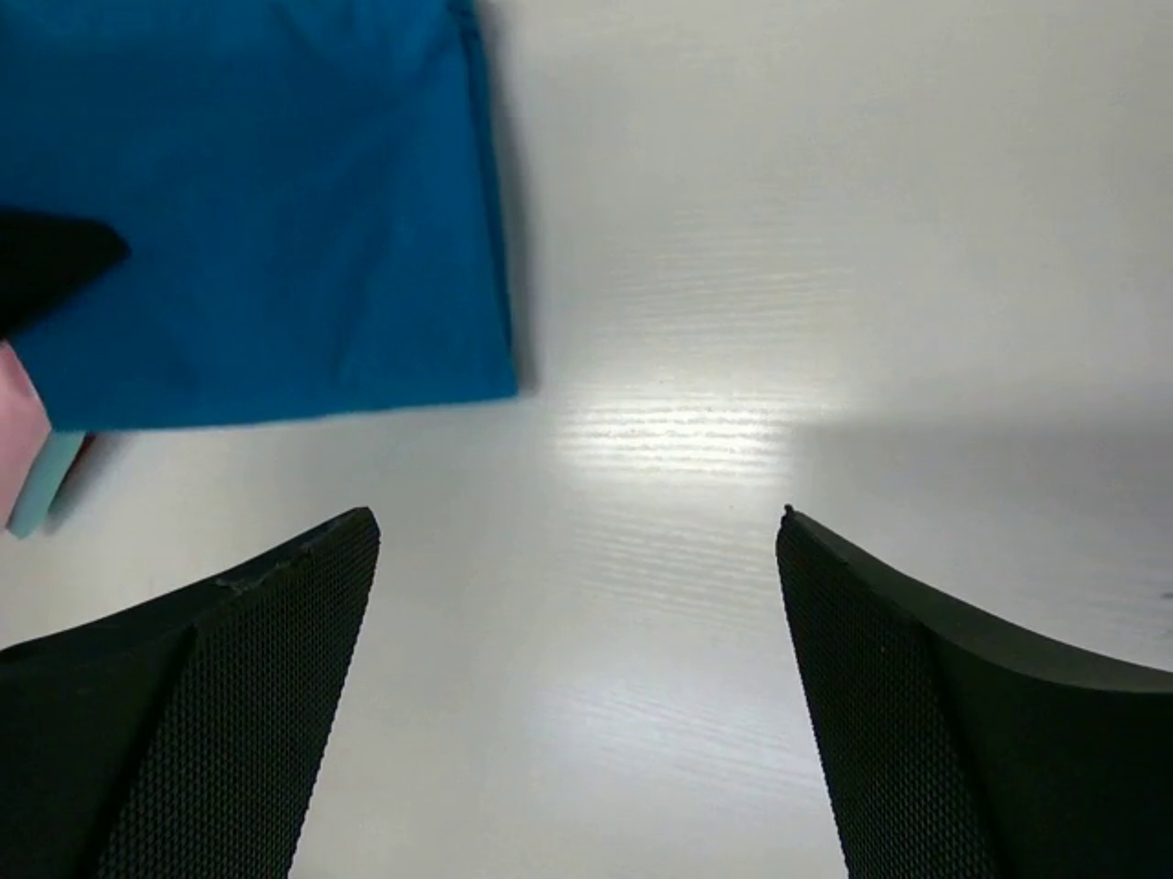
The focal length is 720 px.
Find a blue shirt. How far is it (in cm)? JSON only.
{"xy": [257, 202], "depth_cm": 32.2}
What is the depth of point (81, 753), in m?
0.066
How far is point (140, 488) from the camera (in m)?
0.507
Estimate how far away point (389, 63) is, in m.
0.341
